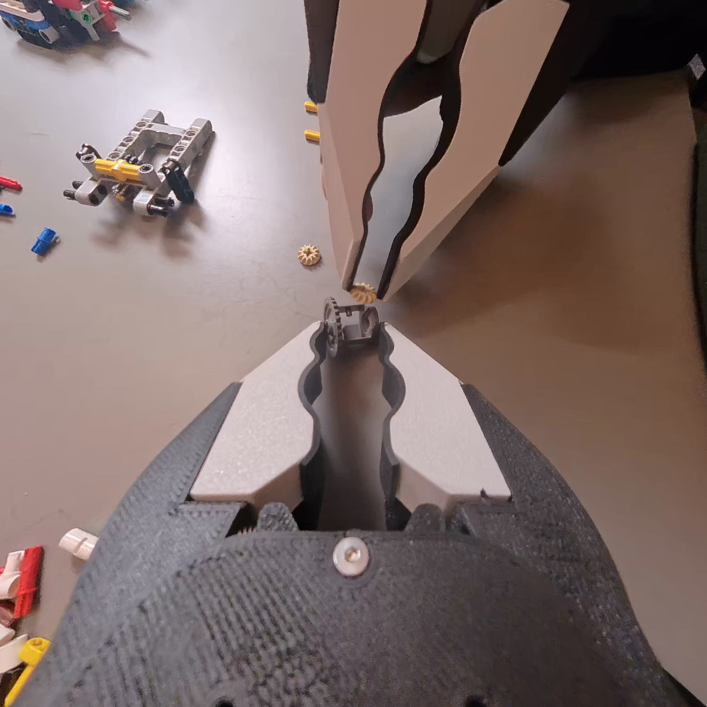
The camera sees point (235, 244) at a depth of 17.5 centimeters.
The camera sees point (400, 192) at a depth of 18.8 centimeters.
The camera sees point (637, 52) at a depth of 21.4 centimeters.
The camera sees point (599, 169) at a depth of 19.7 centimeters.
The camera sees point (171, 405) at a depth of 14.6 centimeters.
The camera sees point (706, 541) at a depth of 13.3 centimeters.
